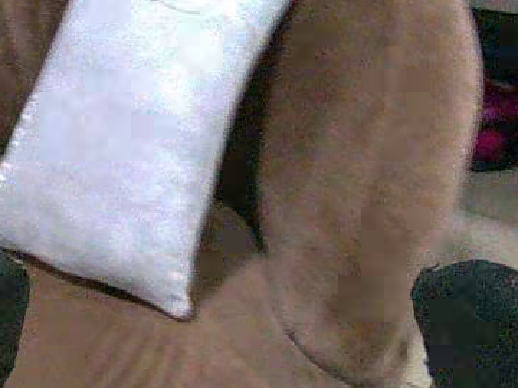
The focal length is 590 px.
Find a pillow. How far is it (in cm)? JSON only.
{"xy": [101, 187], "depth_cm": 59.5}
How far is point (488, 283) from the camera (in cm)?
8.6
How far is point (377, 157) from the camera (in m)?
0.50
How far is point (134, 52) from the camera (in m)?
0.61
